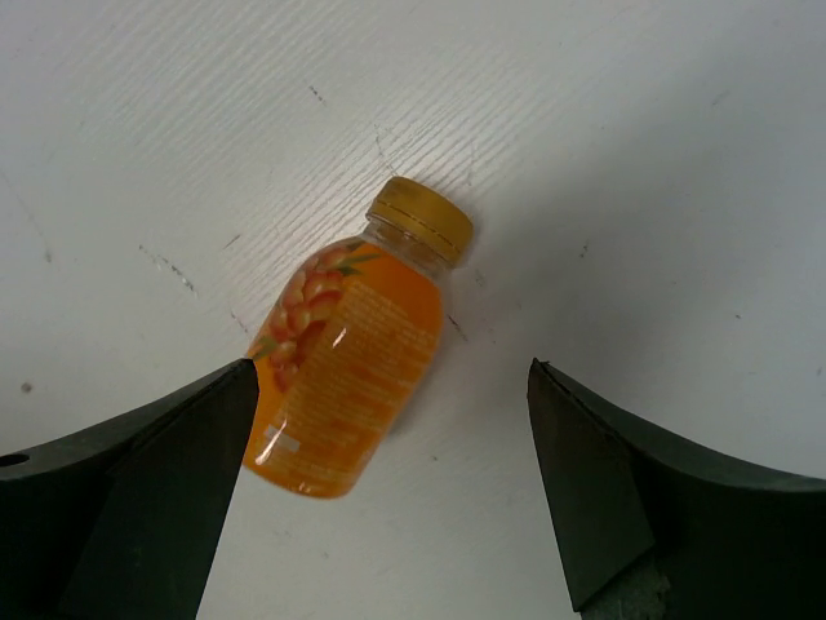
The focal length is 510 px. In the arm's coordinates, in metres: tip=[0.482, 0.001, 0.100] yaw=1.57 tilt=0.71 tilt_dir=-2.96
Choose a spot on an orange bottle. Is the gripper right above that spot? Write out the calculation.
Orange bottle: pixel (346, 375)
Spot straight below the gripper: (408, 348)
Offset right in the picture ≈ -0.020 m
Offset up in the picture ≈ -0.008 m
Picture right, in the arm's axes = (cos(yaw), sin(yaw)) = (cos(1.57), sin(1.57)) = (0.001, 1.000)
Picture up, in the arm's axes = (-sin(yaw), cos(yaw)) = (-1.000, 0.001)
Move = offset right * picture right + offset up * picture up = -0.020 * (0.001, 1.000) + (-0.008) * (-1.000, 0.001) = (0.008, -0.020) m
Target = tip + move = (0.482, 0.001) + (0.008, -0.020) = (0.490, -0.019) m
Distance to move = sqrt(0.008^2 + (-0.020)^2) = 0.022 m
Lined up (within 0.02 m)? 0.022 >= 0.02, so no
